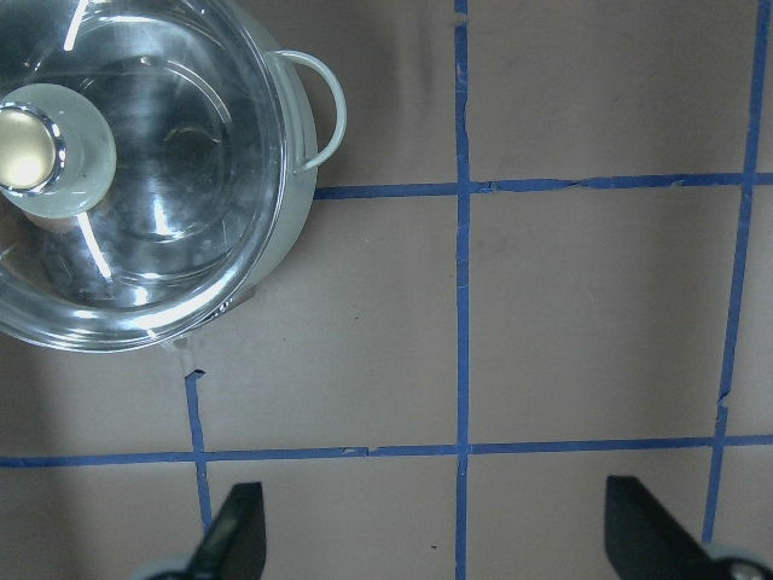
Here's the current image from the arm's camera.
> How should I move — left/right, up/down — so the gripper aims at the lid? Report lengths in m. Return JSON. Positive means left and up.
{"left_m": 0.199, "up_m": 0.142}
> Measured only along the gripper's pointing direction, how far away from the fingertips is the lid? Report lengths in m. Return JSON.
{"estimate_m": 0.282}
